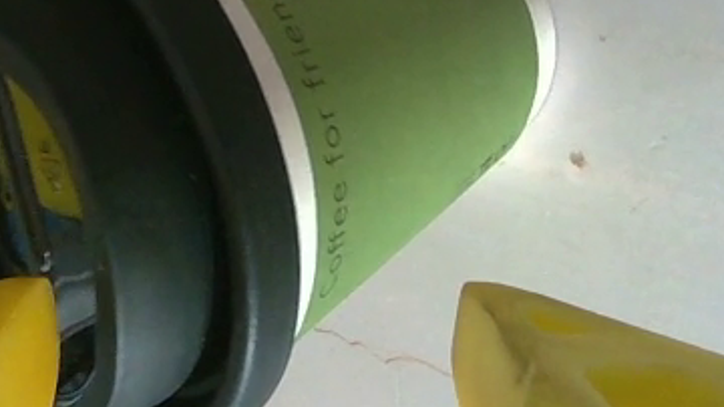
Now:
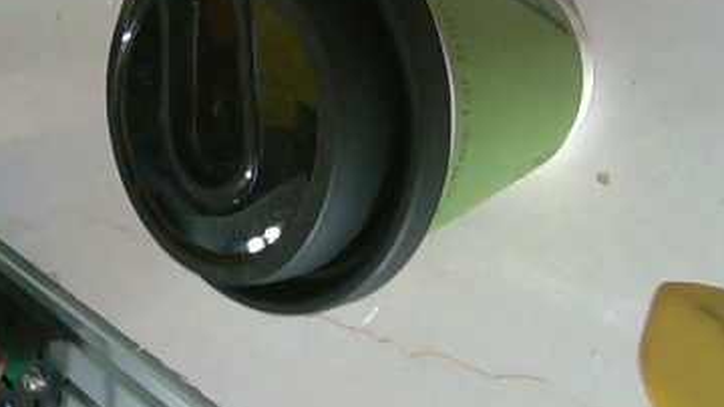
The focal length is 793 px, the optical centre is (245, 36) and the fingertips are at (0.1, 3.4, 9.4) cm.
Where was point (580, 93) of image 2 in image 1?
[535, 61]
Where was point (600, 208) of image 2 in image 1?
[578, 195]
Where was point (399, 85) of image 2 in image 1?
[207, 159]
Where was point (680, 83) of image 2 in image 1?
[663, 36]
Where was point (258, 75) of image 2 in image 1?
[23, 159]
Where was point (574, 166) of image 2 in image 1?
[543, 147]
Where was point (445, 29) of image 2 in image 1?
[284, 48]
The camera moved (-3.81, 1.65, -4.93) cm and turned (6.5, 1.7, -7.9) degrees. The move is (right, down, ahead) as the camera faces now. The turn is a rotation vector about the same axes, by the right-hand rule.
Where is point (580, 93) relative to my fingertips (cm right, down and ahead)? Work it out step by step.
Match in image 1: (535, 61)
Lens distortion: small
With the camera's turn undone = (535, 61) rotated by (-6.5, -1.7, 7.9) degrees = (500, 189)
Shift in y = 189 - 93 = 96 px
Pixels from centre = 189 - 36 = 153 px
Depth = (focal length · move down - pixels from centre · move ahead) / shift = (793 · 1.65 - 153 · (-4.93)) / 96 = (1308.45 - (-754.29)) / 96 = 2062.74 / 96 = 21.5 cm
Right of the camera = (x - centre x) · depth / focal length = (580 - 245) · 21.5 / 793 = 9.1 cm
Down from the camera = (y - centre y) · depth / focal length = (93 - 36) · 21.5 / 793 = 1.5 cm
Offset = (right, down, depth) - fingertips = (9.1, 1.5, 21.5) - (0.1, 3.4, 9.4) = (9.0, -1.9, 12.1) cm
Between the fingers? no
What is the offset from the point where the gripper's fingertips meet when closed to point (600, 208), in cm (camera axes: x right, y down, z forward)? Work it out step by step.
Match in image 1: (578, 195)
Lens distortion: small
With the camera's turn undone = (578, 195) rotated by (-6.5, -1.7, 7.9) degrees = (529, 333)
Shift in y = 333 - 208 = 125 px
Pixels from centre = 333 - 36 = 297 px
Depth = (focal length · move down - pixels from centre · move ahead) / shift = (793 · 1.65 - 297 · (-4.93)) / 125 = (1308.45 - (-1464.21)) / 125 = 2772.66 / 125 = 22.2 cm
Right of the camera = (x - centre x) · depth / focal length = (600 - 245) · 22.2 / 793 = 9.9 cm
Down from the camera = (y - centre y) · depth / focal length = (208 - 36) · 22.2 / 793 = 4.8 cm
Offset = (right, down, depth) - fingertips = (9.9, 4.8, 22.2) - (0.1, 3.4, 9.4) = (9.8, 1.4, 12.8) cm
Between the fingers? no
